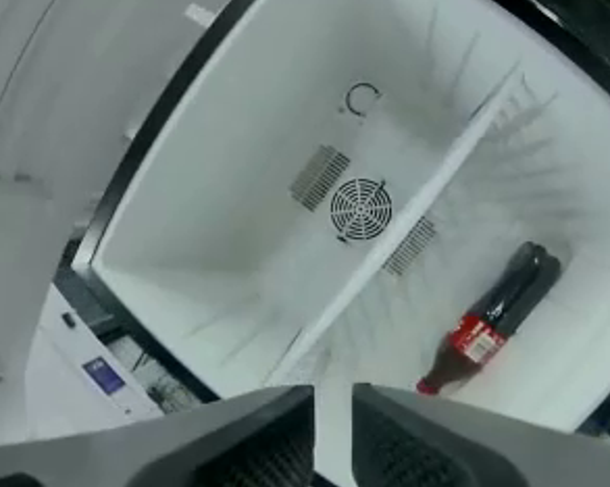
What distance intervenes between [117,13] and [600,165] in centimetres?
209.3

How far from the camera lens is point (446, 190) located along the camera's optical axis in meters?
0.372

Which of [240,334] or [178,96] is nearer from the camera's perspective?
[178,96]

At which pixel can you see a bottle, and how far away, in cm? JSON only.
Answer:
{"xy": [492, 313], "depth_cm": 32.8}

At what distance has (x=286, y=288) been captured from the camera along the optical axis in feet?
1.416

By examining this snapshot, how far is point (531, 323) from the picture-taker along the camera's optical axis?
0.307 m

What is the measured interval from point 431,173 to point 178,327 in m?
0.332

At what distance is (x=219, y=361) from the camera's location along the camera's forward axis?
26.5 cm

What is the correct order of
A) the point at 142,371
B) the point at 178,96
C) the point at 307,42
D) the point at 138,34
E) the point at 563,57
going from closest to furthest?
the point at 563,57
the point at 178,96
the point at 307,42
the point at 138,34
the point at 142,371

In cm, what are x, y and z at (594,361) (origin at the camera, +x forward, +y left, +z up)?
(19.9, -24.5, -10.3)

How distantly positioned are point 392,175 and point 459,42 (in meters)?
0.186

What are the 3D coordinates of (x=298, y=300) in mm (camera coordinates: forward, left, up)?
(428, 9, -79)

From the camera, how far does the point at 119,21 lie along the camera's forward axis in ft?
4.599

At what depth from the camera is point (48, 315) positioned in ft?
9.477

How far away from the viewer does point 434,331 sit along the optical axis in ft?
1.270

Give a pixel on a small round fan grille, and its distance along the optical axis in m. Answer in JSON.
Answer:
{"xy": [363, 209], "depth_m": 0.395}

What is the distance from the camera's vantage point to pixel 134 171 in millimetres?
245

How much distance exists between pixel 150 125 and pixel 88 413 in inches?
128.02

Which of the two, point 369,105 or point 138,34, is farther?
point 138,34
